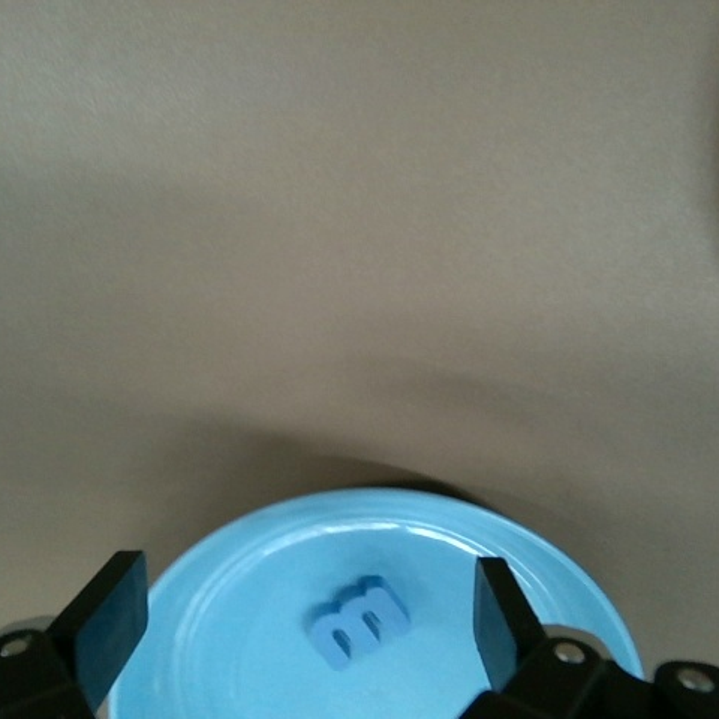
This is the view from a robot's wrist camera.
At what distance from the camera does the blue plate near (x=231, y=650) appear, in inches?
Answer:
9.0 inches
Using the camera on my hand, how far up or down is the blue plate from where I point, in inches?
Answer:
down by 2.2 inches
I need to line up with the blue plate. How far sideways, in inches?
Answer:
left by 1.4 inches
